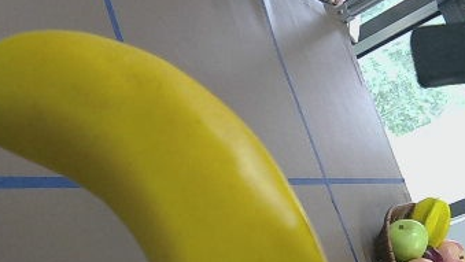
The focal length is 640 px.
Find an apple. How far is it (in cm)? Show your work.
Location: (406, 233)
Endpoints: (408, 220), (408, 259)
Apparent size = 259 - 220 = 39 px
Physical size: about 6.7 cm
Distance from the camera = focal length * physical size / apparent size = 640 * 6.7 / 39 = 109.9 cm
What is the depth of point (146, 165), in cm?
16.1
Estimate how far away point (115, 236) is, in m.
0.56
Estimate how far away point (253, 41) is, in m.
0.96
